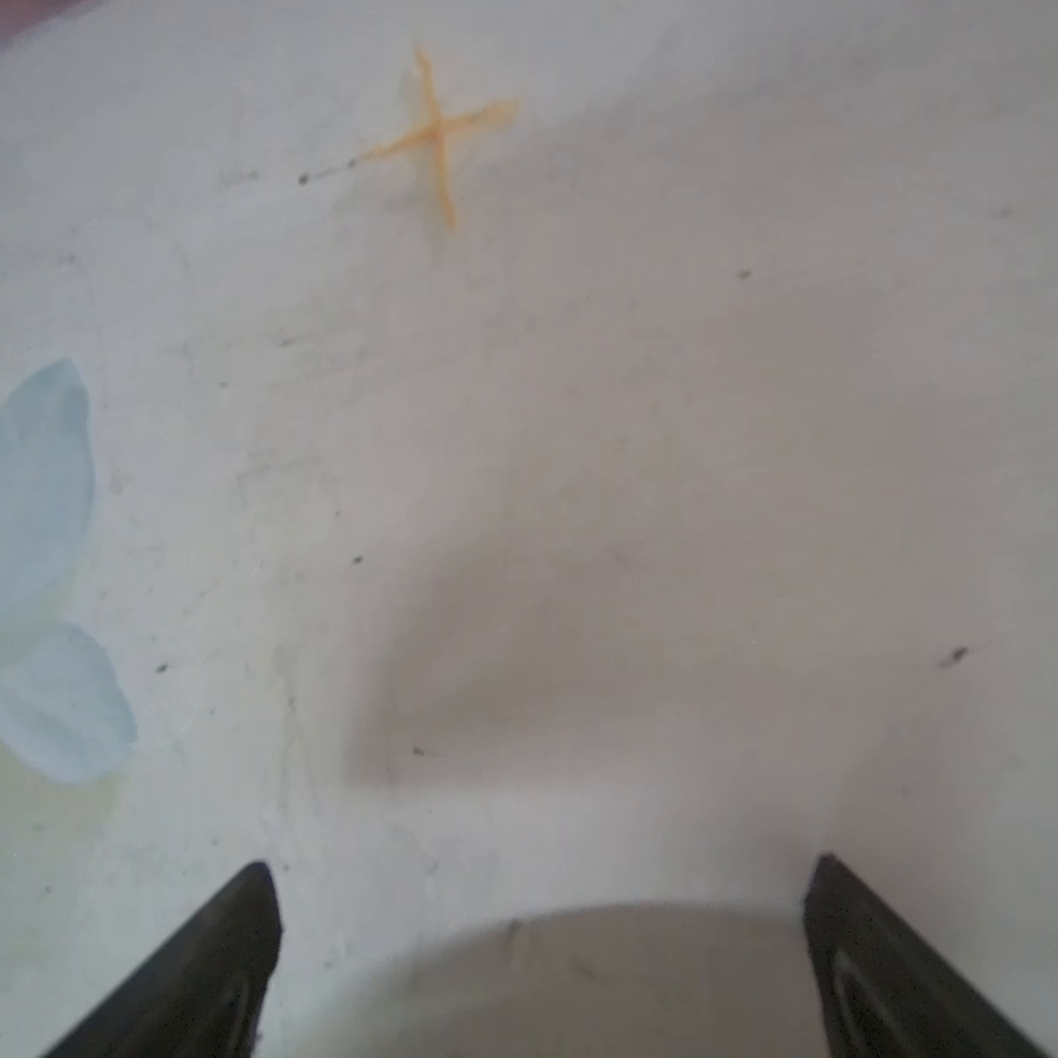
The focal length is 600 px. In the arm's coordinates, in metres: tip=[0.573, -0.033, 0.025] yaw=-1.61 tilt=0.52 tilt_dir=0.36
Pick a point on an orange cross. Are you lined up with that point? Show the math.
Orange cross: pixel (436, 134)
Spot straight below the gripper: (559, 851)
Offset right in the picture ~ -0.024 m
Offset up in the picture ~ 0.122 m
Picture right, in the arm's axes = (cos(yaw), sin(yaw)) = (cos(-1.61), sin(-1.61)) = (-0.039, -0.999)
Picture up, in the arm's axes = (-sin(yaw), cos(yaw)) = (0.999, -0.039)
Move = offset right * picture right + offset up * picture up = -0.024 * (-0.039, -0.999) + 0.122 * (0.999, -0.039) = (0.123, 0.019) m
Goal = tip + move = (0.573, -0.033) + (0.123, 0.019) = (0.696, -0.014) m
Distance to move = sqrt(0.123**2 + 0.019**2) = 0.124 m
Lined up (within 0.02 m)? 0.124 >= 0.02, so no
